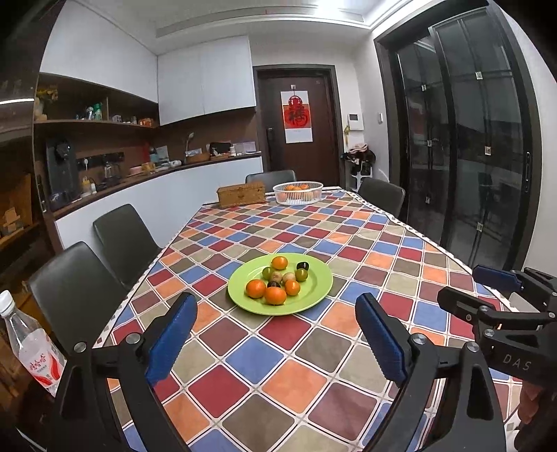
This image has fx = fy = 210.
**Using depth, how far is the spot at (x=288, y=205) from the spot at (x=327, y=151)?**
Approx. 179.4 cm

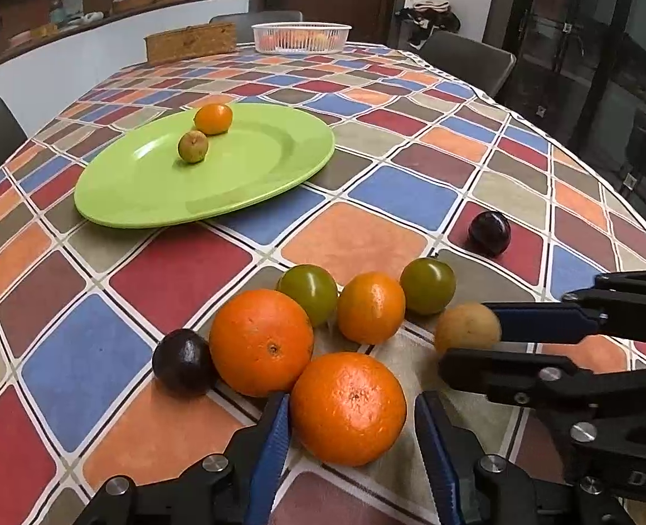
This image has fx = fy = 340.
**Using depth, how far is the spot at (x=276, y=32) from the spot at (x=120, y=246)?**
Approx. 76.1 cm

